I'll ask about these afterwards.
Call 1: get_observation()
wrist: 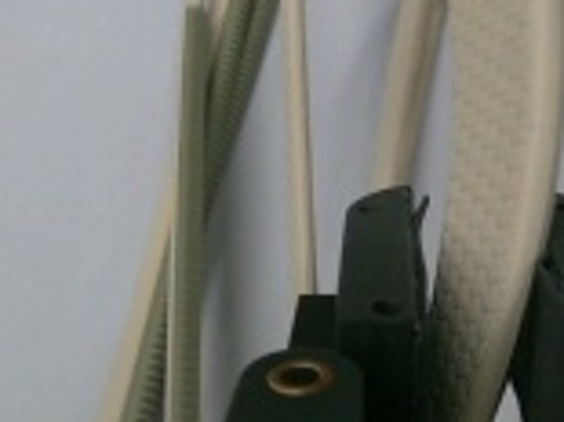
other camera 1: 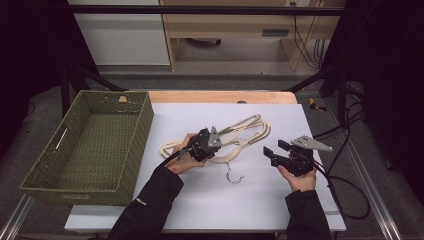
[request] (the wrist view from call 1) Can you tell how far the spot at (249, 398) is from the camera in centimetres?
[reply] The range from the camera to the spot at (249, 398) is 7.1cm.
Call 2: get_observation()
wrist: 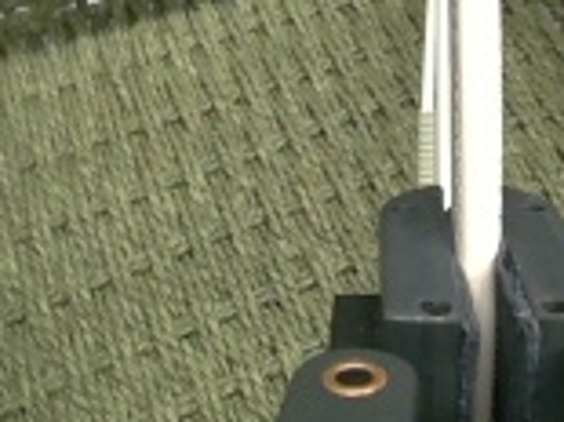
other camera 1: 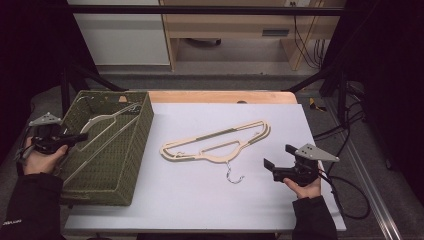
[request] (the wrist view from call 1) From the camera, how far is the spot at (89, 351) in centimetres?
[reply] The estimated depth of the spot at (89, 351) from the camera is 20.6cm.
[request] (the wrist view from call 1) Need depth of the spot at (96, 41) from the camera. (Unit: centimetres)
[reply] The spot at (96, 41) is at a depth of 25.1cm.
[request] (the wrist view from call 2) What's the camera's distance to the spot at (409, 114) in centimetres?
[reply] In camera coordinates, the spot at (409, 114) has a depth of 28.2cm.
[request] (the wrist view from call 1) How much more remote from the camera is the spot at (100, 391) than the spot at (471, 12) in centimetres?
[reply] The spot at (100, 391) sits deeper in the scene than the spot at (471, 12), by 11.6cm.
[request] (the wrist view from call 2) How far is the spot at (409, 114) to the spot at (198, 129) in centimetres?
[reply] Measured in 3D, the distance from the spot at (409, 114) to the spot at (198, 129) is 7.5cm.
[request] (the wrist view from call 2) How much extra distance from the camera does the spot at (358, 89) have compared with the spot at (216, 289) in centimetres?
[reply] Behind the spot at (216, 289), at a greater camera distance, sits the spot at (358, 89), by 3.9cm.
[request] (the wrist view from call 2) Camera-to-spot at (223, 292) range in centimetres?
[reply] The z-distance from the camera to the spot at (223, 292) is 25.0cm.
